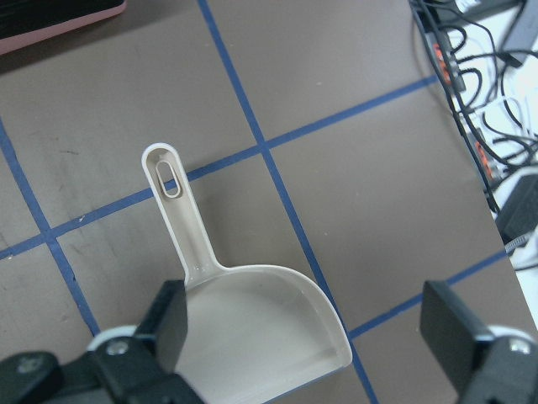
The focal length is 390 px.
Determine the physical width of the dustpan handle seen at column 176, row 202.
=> 38 mm.
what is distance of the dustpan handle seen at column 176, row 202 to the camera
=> 425 mm.
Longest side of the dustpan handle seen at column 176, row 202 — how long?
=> 157 mm.
